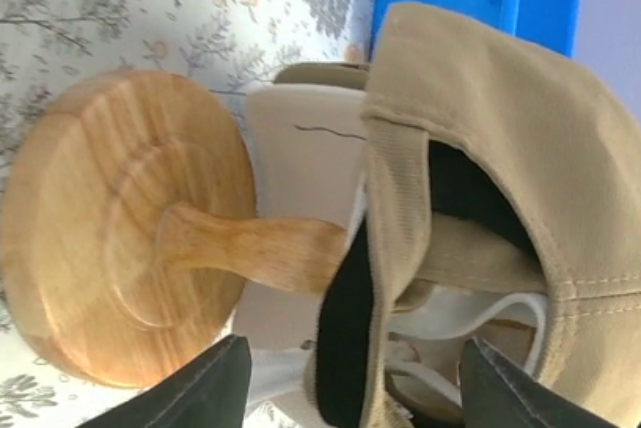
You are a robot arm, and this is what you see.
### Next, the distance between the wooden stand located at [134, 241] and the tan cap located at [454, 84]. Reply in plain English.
My estimate is 16.8 centimetres.

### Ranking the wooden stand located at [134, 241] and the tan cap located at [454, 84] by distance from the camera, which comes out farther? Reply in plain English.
That would be the wooden stand.

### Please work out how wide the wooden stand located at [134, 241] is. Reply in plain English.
It's about 14.8 centimetres across.

